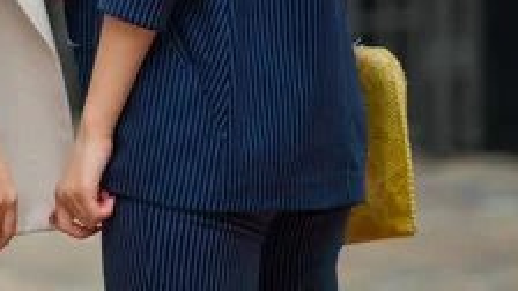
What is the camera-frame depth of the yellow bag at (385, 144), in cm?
533.0
